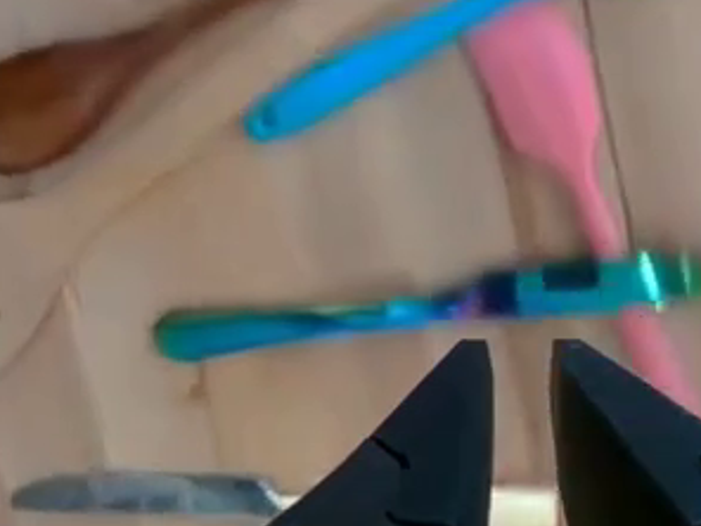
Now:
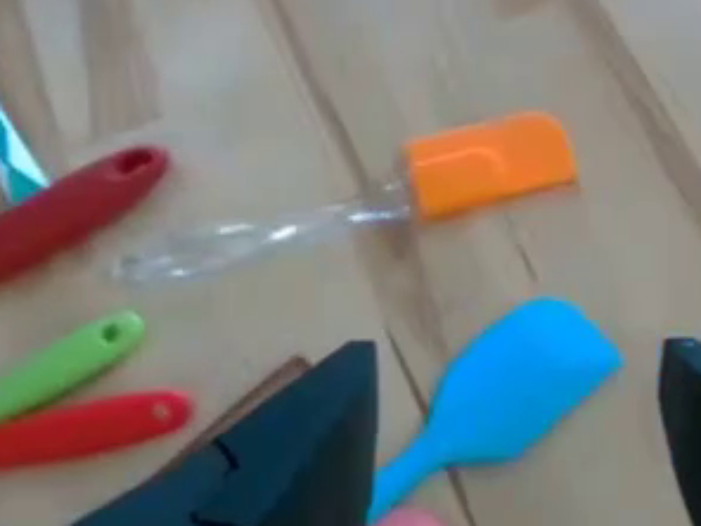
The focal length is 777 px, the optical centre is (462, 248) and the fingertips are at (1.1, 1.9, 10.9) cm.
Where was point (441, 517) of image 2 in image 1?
[565, 12]
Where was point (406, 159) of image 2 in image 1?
out of view
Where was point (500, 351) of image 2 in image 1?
out of view
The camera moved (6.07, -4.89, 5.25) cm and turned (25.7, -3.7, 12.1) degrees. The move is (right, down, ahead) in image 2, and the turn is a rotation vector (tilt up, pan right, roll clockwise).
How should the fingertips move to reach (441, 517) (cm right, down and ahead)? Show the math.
Match in image 1: (565, 12)
Lens distortion: small
With the camera's turn undone = (565, 12) rotated by (-25.7, 3.7, -12.1) degrees = (598, 344)
Disparity in y = 344 − 517 = -173 px
Pixels from centre = 344 − 248 = 96 px
Depth = (focal length × move down − pixels from centre × move ahead) ÷ disparity = (777 × (-4.89) − 96 × 5.25) ÷ (-173) = (-3799.53 − 504) ÷ (-173) = -4303.53 ÷ (-173) = 24.9 cm
Right of the camera = (x − centre x) × depth ÷ focal length = (441 − 462) × 24.9 ÷ 777 = -0.7 cm
Down from the camera = (y − centre y) × depth ÷ focal length = (517 − 248) × 24.9 ÷ 777 = 8.6 cm
Offset = (right, down, depth) − fingertips = (-0.7, 8.6, 24.9) − (1.1, 1.9, 10.9) = (-1.8, 6.7, 14.0) cm
Between the fingers? no
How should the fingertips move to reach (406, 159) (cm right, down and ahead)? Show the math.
Match in image 1: out of view, so can't triangulate
Depth ≈ 29.4 cm
Right of the camera = (x − centre x) × depth ÷ focal length = (406 − 462) × 29.4 ÷ 777 = -2.1 cm
Down from the camera = (y − centre y) × depth ÷ focal length = (159 − 248) × 29.4 ÷ 777 = -3.4 cm
Offset = (right, down, depth) − fingertips = (-2.1, -3.4, 29.4) − (1.1, 1.9, 10.9) = (-3.2, -5.3, 18.5) cm
Between the fingers? no
